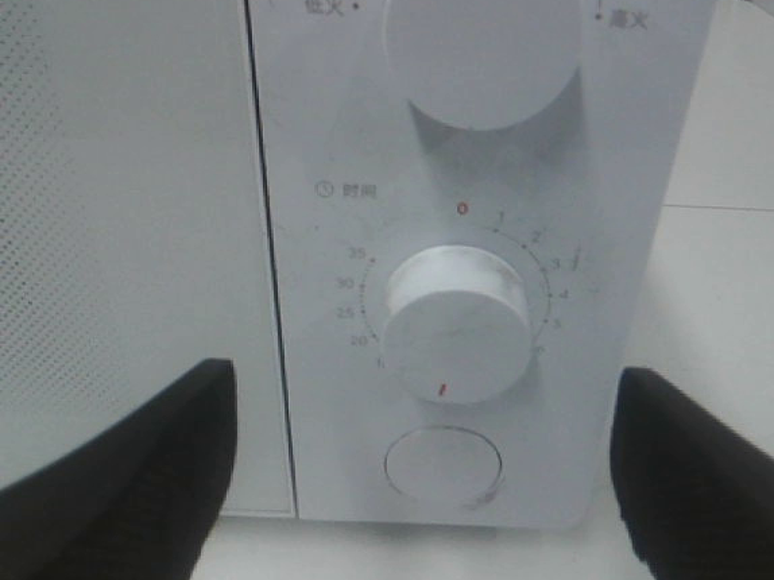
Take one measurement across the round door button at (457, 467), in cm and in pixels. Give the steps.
Real size: about 3.5 cm
Opposite edges: (386, 459), (500, 472)
Size in the image = sqrt((500 - 386)^2 + (472 - 459)^2) = 115 px
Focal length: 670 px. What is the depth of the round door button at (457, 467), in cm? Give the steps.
Depth = focal length * real size / size in the image = 670 * 3.5 / 115 = 20.4 cm
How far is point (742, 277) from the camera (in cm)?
37.8
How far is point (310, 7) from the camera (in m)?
0.137
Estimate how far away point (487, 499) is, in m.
0.213
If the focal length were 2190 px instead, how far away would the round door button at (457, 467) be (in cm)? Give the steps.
Depth = focal length * real size / size in the image = 2190 * 3.5 / 115 = 66.7 cm
